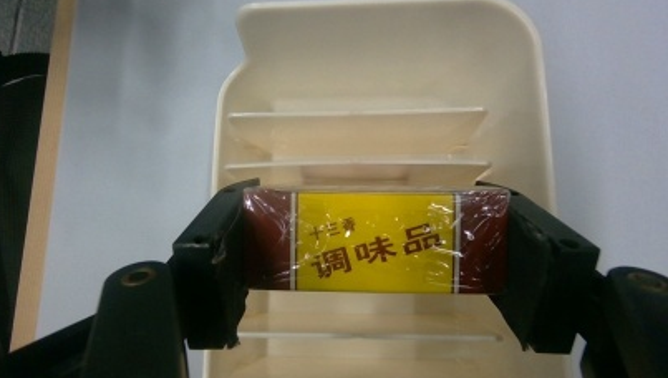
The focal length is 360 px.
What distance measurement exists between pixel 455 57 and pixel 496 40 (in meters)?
0.025

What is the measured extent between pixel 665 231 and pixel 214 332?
0.869 ft

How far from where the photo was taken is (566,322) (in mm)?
72

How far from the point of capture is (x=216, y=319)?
0.072 meters

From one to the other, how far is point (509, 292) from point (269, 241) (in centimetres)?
5.6

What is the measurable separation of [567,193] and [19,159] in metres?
0.404

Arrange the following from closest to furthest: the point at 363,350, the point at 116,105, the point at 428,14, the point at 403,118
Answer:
the point at 428,14 → the point at 403,118 → the point at 363,350 → the point at 116,105

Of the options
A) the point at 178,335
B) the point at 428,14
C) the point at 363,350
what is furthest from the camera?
the point at 363,350

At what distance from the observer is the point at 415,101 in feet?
0.740

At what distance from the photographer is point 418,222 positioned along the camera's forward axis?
0.080 m

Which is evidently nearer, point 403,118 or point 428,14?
point 428,14

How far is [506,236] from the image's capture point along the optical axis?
3.22 inches

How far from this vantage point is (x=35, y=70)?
0.391m

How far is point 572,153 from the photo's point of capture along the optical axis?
0.227 metres

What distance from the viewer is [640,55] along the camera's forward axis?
23.3 centimetres

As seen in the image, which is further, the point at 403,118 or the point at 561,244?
the point at 403,118

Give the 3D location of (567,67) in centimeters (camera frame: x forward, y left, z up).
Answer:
(23.5, -15.2, 7.9)

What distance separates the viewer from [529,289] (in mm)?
74

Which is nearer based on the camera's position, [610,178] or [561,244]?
[561,244]

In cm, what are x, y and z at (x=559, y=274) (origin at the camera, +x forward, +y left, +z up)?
(6.8, -4.3, -1.6)

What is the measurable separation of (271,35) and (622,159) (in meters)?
0.223

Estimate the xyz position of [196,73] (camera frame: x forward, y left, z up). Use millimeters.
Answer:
(248, 95, 80)

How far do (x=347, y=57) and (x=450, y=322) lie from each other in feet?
0.526
